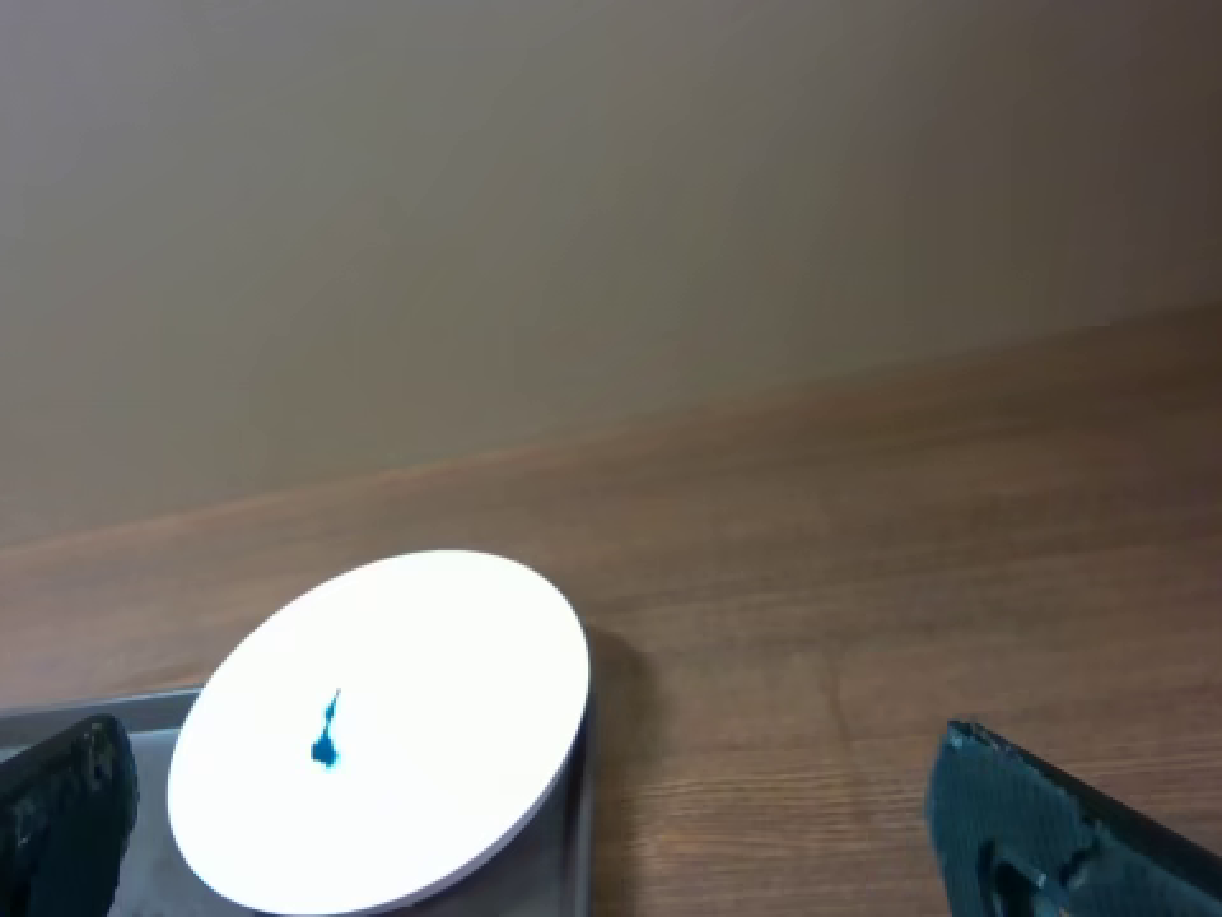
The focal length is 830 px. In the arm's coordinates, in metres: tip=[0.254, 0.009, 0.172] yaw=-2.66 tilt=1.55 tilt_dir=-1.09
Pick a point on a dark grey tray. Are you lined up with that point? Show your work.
Dark grey tray: pixel (548, 867)
Going straight down, the gripper lands: below the picture
Offset right in the picture ≈ -0.039 m
Offset up in the picture ≈ 0.131 m
Picture right, in the arm's axes = (cos(yaw), sin(yaw)) = (cos(-2.66), sin(-2.66)) = (-0.886, -0.463)
Picture up, in the arm's axes = (-sin(yaw), cos(yaw)) = (0.463, -0.886)
Move = offset right · picture right + offset up · picture up = -0.039 · (-0.886, -0.463) + 0.131 · (0.463, -0.886) = (0.095, -0.098) m
New position = tip + move = (0.254, 0.009) + (0.095, -0.098) = (0.349, -0.089) m
Distance to move = √(0.095² + (-0.098)²) = 0.136 m
Lined up (within 0.02 m)? 0.136 ≥ 0.02, so no
